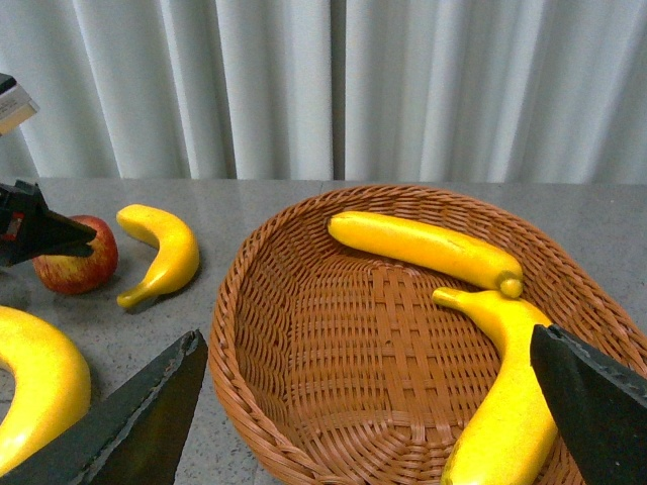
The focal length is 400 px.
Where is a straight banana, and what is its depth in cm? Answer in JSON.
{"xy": [421, 247], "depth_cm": 36.9}
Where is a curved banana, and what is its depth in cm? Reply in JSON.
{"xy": [500, 423], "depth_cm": 20.7}
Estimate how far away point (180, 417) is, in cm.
8.5
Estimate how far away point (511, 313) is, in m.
0.288
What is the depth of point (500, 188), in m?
0.608
